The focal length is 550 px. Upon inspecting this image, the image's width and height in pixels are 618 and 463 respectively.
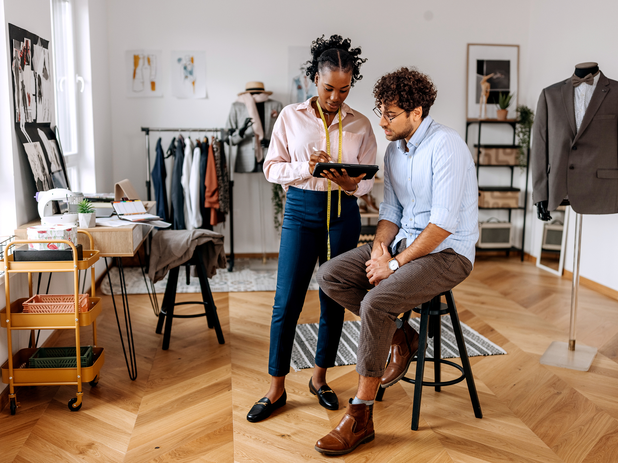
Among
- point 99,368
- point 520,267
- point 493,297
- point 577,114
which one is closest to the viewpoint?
point 99,368

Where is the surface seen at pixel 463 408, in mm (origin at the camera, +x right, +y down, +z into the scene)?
(656, 754, 2345)

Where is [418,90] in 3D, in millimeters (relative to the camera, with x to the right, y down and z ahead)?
(397, -510, 2001)

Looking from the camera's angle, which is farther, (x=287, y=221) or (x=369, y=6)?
(x=369, y=6)

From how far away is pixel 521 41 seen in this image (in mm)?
5419

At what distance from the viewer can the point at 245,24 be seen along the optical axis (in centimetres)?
504

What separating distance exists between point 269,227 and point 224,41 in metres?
1.77

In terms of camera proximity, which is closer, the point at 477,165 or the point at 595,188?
the point at 595,188

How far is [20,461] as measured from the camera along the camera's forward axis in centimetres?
189

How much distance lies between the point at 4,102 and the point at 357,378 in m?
2.04

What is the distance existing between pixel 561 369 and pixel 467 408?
2.37 feet

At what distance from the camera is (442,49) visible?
209 inches

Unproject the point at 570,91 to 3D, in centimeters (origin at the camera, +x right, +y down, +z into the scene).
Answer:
(138, -74, 291)

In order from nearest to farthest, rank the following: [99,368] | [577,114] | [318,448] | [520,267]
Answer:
[318,448], [99,368], [577,114], [520,267]

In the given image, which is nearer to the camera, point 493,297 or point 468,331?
point 468,331

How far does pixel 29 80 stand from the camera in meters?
2.67

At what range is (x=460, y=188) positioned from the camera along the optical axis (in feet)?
6.44

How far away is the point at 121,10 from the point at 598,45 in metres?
3.98

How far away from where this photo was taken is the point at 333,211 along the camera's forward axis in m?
2.17

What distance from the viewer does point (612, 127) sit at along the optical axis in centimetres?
286

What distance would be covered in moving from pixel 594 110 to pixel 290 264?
6.03 feet

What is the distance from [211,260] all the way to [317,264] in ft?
8.45

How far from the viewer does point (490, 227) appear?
5384 millimetres
